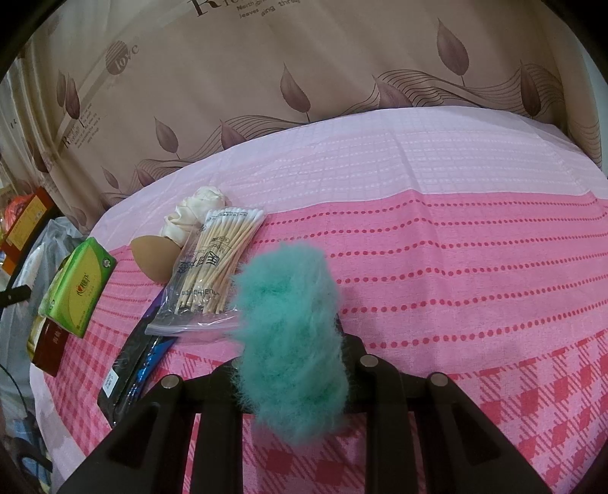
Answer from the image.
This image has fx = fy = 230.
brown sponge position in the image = (x=154, y=257)
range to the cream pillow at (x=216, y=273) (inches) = not in view
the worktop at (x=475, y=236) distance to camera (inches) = 5.0
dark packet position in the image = (x=131, y=374)
